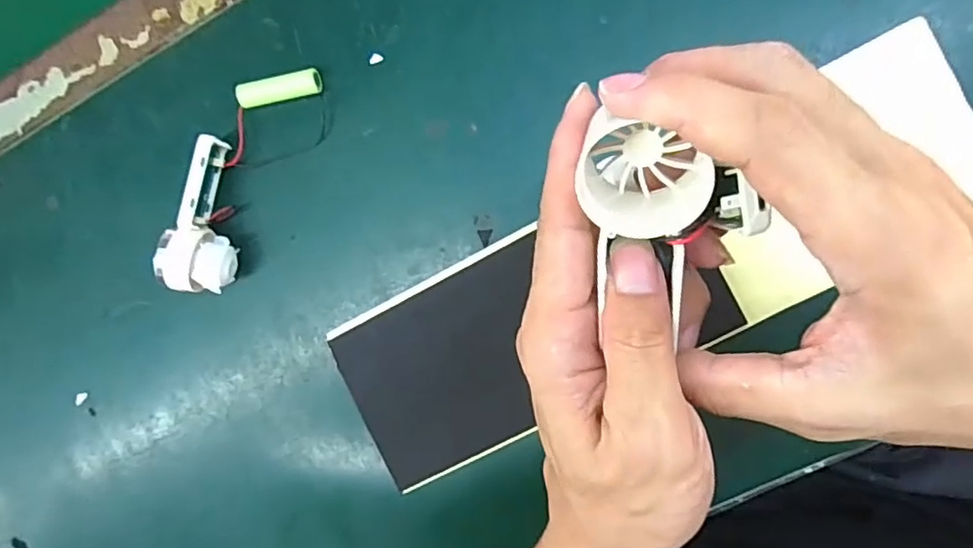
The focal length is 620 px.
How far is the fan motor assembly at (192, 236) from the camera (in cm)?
37.2
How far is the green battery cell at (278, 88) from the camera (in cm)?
37.1
